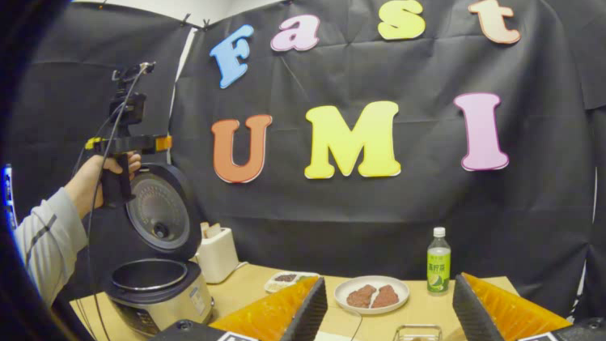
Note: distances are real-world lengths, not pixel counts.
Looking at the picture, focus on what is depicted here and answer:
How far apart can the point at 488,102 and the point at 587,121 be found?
0.43 meters

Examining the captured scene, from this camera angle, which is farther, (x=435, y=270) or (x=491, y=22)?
(x=491, y=22)

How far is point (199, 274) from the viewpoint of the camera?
526 mm

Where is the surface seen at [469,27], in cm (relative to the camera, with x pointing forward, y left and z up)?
(74.0, -61.0, 68.9)

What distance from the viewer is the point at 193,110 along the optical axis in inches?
47.42

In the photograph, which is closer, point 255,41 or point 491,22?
point 491,22

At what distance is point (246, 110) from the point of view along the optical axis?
3.611 ft

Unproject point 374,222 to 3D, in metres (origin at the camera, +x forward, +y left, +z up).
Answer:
(0.843, -0.239, -0.203)

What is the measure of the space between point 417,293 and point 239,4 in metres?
2.12

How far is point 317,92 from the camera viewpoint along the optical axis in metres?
0.99

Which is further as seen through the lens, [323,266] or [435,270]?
[323,266]

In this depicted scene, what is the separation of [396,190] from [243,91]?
830 mm

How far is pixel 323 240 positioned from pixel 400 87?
2.305 ft

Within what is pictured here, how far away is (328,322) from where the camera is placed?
511mm

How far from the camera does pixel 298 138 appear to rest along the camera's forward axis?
0.99m

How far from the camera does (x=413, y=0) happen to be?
0.86 metres

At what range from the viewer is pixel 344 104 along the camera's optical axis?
950mm
